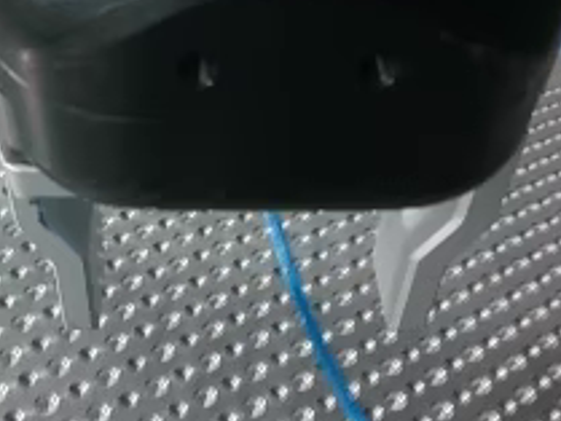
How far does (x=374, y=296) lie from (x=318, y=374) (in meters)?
0.067

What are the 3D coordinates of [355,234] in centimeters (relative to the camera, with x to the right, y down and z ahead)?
(3.9, 1.3, 44.0)

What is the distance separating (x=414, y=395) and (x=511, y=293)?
10.7cm

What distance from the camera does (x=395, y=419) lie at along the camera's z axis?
338 millimetres

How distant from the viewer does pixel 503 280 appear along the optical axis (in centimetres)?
44.0

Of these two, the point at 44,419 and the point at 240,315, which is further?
the point at 240,315

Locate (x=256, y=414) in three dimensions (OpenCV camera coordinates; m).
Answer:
(-0.009, 0.082, 0.327)

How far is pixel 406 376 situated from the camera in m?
0.361

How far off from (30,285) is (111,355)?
53 millimetres

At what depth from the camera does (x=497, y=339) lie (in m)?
0.399

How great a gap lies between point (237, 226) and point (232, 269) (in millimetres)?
35

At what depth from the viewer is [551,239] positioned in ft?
1.593

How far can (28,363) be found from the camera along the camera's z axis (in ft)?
1.024

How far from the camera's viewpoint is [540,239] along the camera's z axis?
0.483 metres

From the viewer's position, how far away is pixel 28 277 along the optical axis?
1.151 feet

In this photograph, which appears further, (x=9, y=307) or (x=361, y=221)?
(x=361, y=221)

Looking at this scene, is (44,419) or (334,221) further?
(334,221)
